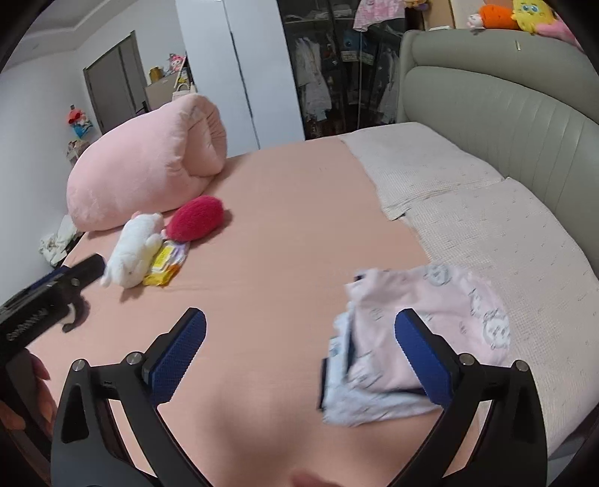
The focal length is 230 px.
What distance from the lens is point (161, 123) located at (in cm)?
63.4

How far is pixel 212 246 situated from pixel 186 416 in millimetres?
430

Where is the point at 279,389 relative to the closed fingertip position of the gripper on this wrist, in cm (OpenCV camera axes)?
(-2.9, 17.8, 18.0)

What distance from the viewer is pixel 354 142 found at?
94.5 cm

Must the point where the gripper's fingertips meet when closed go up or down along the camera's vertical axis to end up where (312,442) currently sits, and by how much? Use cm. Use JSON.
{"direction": "down", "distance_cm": 23.1}

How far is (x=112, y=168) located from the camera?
63.4 cm

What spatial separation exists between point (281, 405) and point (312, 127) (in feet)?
7.001

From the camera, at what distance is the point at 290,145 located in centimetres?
111.2

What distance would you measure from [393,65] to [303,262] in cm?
226.7

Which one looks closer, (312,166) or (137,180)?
(137,180)

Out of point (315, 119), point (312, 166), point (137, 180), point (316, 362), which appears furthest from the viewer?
point (315, 119)

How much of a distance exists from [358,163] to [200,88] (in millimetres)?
1596

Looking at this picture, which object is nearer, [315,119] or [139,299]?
[139,299]

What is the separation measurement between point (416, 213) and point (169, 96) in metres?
2.231

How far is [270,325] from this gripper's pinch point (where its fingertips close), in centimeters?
29.0

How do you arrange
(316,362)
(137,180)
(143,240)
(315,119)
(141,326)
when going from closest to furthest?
(316,362) → (141,326) → (143,240) → (137,180) → (315,119)

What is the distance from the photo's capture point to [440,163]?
625 mm

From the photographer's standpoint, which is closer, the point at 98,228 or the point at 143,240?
the point at 143,240

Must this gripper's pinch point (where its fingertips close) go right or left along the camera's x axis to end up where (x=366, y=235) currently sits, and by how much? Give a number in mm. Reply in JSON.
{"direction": "right", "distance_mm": 160}

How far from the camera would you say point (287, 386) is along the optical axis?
0.310 m

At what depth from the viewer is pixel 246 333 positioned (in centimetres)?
39.3

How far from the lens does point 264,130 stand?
1.816m

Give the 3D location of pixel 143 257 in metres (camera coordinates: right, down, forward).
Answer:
(-0.406, 0.022, 0.514)

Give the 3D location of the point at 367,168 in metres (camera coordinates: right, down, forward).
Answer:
(0.246, -0.285, 0.761)

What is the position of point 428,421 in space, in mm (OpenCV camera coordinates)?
(185, 244, 223)

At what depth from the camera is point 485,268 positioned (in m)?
0.334

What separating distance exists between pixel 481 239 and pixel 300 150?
2.861 feet
